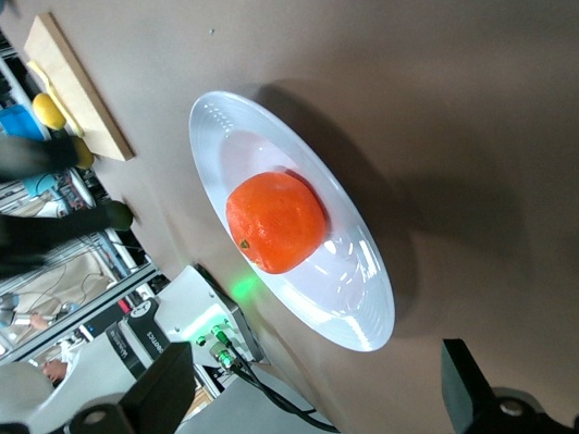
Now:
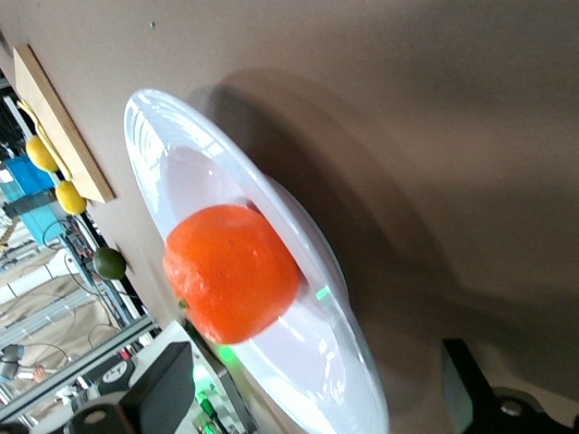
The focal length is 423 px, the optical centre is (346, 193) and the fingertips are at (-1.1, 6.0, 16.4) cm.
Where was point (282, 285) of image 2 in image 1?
[314, 232]
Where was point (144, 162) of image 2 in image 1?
[203, 139]
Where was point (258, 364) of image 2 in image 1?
[286, 292]
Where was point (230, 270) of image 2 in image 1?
[281, 220]
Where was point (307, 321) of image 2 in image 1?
[329, 259]
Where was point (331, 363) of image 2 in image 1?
[349, 287]
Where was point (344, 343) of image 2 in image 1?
[362, 271]
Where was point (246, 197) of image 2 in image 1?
[287, 167]
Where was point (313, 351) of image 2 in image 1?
[334, 280]
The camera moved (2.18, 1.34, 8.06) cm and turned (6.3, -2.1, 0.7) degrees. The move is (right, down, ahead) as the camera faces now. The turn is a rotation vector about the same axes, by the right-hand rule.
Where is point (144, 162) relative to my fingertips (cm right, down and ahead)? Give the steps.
Same point in image 1: (203, 139)
Lens distortion: small
With the camera's turn undone = (203, 139) rotated by (-6.3, 2.1, -0.7) degrees = (221, 188)
Disparity in x = 221 - 144 = 77 px
Pixels from centre = 221 - 346 = -125 px
Depth = (focal length · move right - pixels from centre · move ahead) / disparity = (423 · 2.18 - (-125) · 8.06) / 77 = (922.14 - (-1007.5)) / 77 = 1929.64 / 77 = 25.1 cm
Right of the camera = (x - centre x) · depth / focal length = (144 - 346) · 25.1 / 423 = -12.0 cm
Down from the camera = (y - centre y) · depth / focal length = (162 - 193) · 25.1 / 423 = -1.8 cm
Offset = (right, down, depth) - fingertips = (-12.0, -1.8, 25.1) - (-1.1, 6.0, 16.4) = (-10.9, -7.8, 8.7) cm
Between the fingers? no
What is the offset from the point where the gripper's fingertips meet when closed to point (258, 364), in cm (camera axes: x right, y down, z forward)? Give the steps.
Same point in image 1: (286, 292)
Lens distortion: small
With the camera's turn undone = (286, 292) rotated by (-6.3, 2.1, -0.7) degrees = (302, 343)
Disparity in x = 302 - 258 = 44 px
Pixels from centre = 302 - 346 = -44 px
Depth = (focal length · move right - pixels from centre · move ahead) / disparity = (423 · 2.18 - (-44) · 8.06) / 44 = (922.14 - (-354.64)) / 44 = 1276.78 / 44 = 29.0 cm
Right of the camera = (x - centre x) · depth / focal length = (258 - 346) · 29.0 / 423 = -6.0 cm
Down from the camera = (y - centre y) · depth / focal length = (364 - 193) · 29.0 / 423 = 11.7 cm
Offset = (right, down, depth) - fingertips = (-6.0, 11.7, 29.0) - (-1.1, 6.0, 16.4) = (-4.9, 5.7, 12.6) cm
Between the fingers? no
